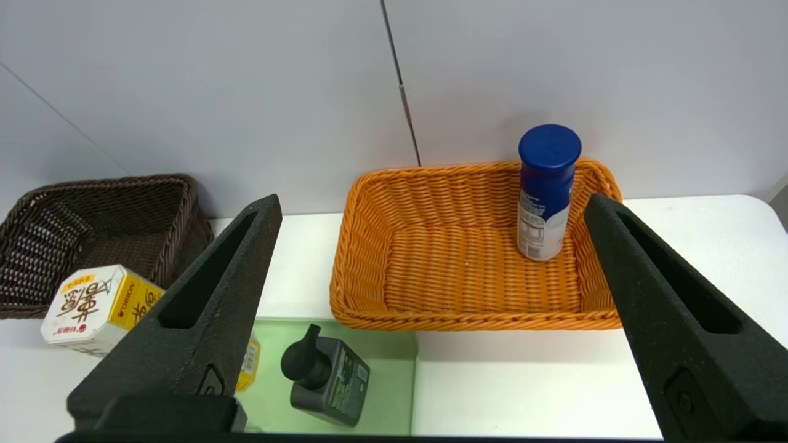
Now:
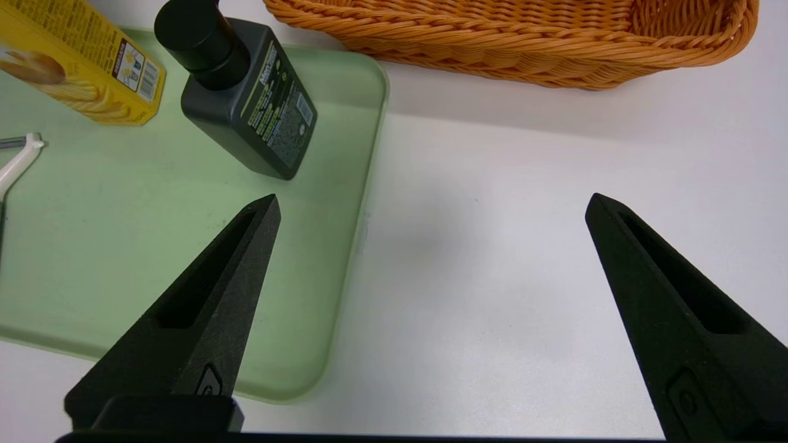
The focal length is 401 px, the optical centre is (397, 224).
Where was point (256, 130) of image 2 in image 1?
[336, 407]
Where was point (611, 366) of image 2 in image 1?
out of view
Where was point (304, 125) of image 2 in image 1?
[362, 384]
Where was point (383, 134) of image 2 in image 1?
[419, 379]
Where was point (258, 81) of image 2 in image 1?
[337, 376]
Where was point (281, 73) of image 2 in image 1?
[348, 362]
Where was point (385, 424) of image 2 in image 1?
out of view
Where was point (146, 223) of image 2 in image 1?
out of view
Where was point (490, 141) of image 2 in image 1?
[499, 375]
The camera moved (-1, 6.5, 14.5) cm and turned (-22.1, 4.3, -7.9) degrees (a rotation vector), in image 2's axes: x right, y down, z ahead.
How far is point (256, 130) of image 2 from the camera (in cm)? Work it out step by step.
Same point in image 1: (336, 407)
Lens distortion: small
With the camera's turn undone = (336, 407) rotated by (22.1, -4.3, 7.9) degrees = (299, 232)
Shift in y = 232 - 130 = 102 px
Pixels from centre = 232 - 224 = 8 px
Depth = (focal length · move down - pixels from centre · move ahead) / shift = (401 · 6.5 - 8 · 14.5) / 102 = (2606.5 - 116) / 102 = 2490.5 / 102 = 24.4 cm
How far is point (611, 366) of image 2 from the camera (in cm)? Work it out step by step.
Same point in image 1: out of view, so can't triangulate
Depth ≈ 26.5 cm
